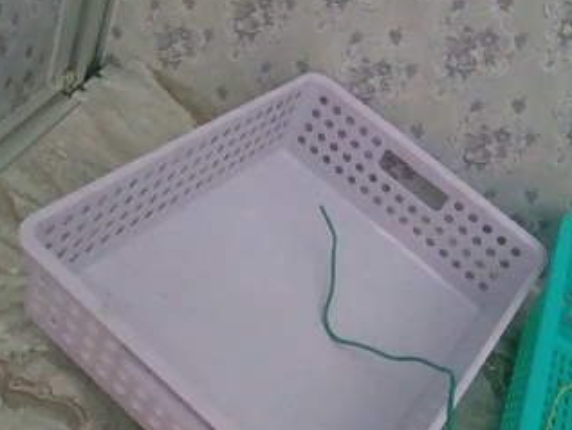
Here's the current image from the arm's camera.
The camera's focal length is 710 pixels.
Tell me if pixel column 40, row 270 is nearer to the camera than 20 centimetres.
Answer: No
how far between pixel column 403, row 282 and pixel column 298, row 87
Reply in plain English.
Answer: The distance is about 18.8 centimetres.
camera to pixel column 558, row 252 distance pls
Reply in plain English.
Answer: 54.6 centimetres or so.
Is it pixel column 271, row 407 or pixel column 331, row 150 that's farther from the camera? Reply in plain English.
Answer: Farther: pixel column 331, row 150
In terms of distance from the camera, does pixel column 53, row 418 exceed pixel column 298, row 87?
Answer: No
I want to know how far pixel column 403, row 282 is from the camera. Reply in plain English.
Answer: 60.9 centimetres from the camera.
